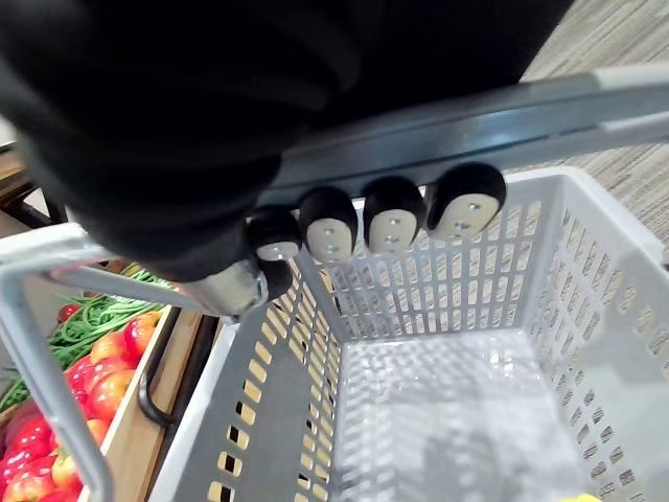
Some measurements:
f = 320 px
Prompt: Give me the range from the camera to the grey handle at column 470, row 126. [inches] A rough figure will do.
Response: 3 inches

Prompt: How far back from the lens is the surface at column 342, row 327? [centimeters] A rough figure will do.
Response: 40 centimeters

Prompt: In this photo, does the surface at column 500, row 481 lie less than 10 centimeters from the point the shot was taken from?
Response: nope

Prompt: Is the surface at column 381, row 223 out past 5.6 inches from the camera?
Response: nope

